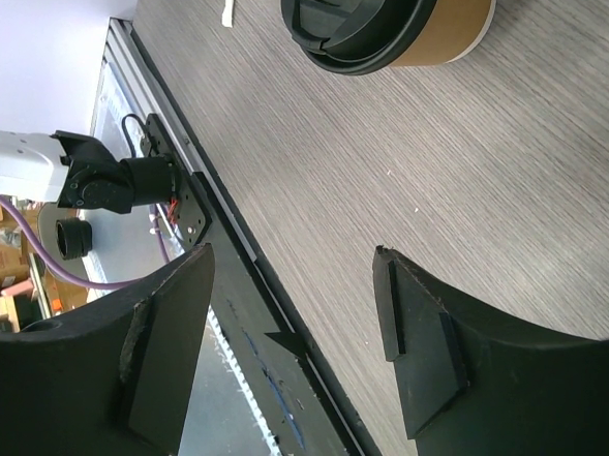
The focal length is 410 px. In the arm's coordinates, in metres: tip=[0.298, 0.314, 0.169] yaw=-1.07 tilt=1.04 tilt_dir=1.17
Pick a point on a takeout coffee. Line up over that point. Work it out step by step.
Takeout coffee: at (383, 6)
Where the gripper would land: (475, 214)
Error right in the picture ≈ 0.004 m
Error up in the picture ≈ 0.097 m
Picture right, in the arm's axes = (cos(yaw), sin(yaw)) = (cos(-1.07), sin(-1.07)) = (0.480, -0.877)
Picture up, in the arm's axes = (-sin(yaw), cos(yaw)) = (0.877, 0.480)
Move = error right * picture right + error up * picture up = 0.004 * (0.480, -0.877) + 0.097 * (0.877, 0.480) = (0.087, 0.043) m
Target = tip + move = (0.298, 0.314) + (0.087, 0.043) = (0.385, 0.357) m
Length of the move = sqrt(0.087^2 + 0.043^2) = 0.097 m
Lined up before the move (within 0.02 m)? 0.097 >= 0.02, so no
